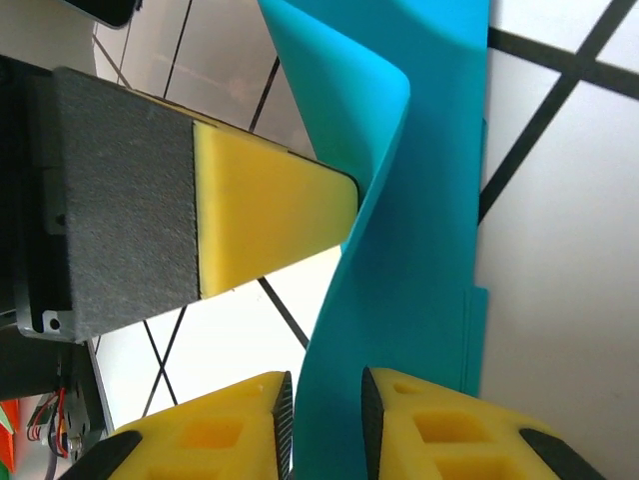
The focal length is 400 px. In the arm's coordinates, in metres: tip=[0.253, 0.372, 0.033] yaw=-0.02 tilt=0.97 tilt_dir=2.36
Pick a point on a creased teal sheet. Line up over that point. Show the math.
Creased teal sheet: at (386, 74)
Where the gripper would land: (368, 380)
Gap right in the image ~ 0.014 m
Gap up in the image ~ 0.077 m
Image right, in the arm's axes = (cos(yaw), sin(yaw)) = (cos(-0.02), sin(-0.02)) = (1.000, -0.020)
Image up, in the arm's axes = (-sin(yaw), cos(yaw)) = (0.020, 1.000)
Move = gap right * image right + gap up * image up = 0.014 * (1.000, -0.020) + 0.077 * (0.020, 1.000) = (0.016, 0.077) m
Target = tip + move = (0.253, 0.372) + (0.016, 0.077) = (0.269, 0.449) m
Distance to move = sqrt(0.016**2 + 0.077**2) = 0.079 m
Lined up before moving (within 0.02 m)? 0.079 >= 0.02, so no
